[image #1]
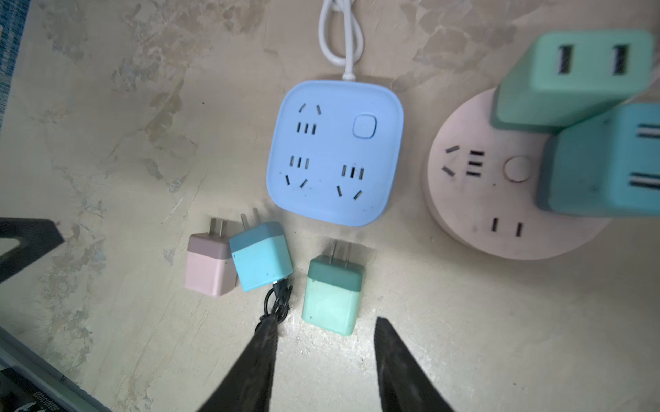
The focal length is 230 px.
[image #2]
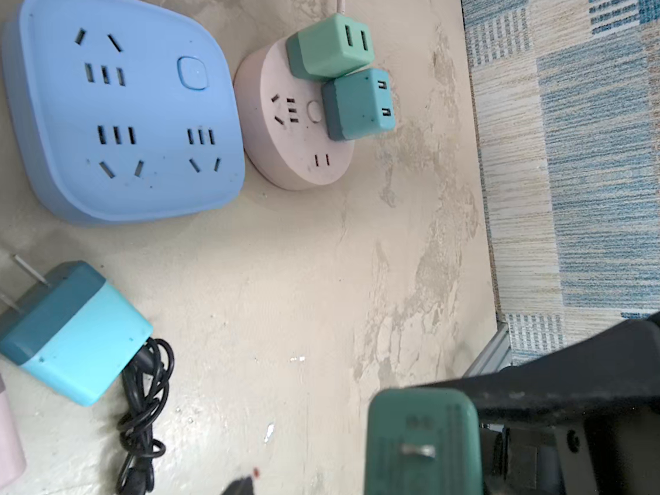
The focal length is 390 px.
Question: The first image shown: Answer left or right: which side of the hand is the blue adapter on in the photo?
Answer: right

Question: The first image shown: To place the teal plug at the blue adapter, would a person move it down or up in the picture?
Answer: down

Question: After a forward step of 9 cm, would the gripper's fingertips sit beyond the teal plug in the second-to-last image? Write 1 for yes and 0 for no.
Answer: 1

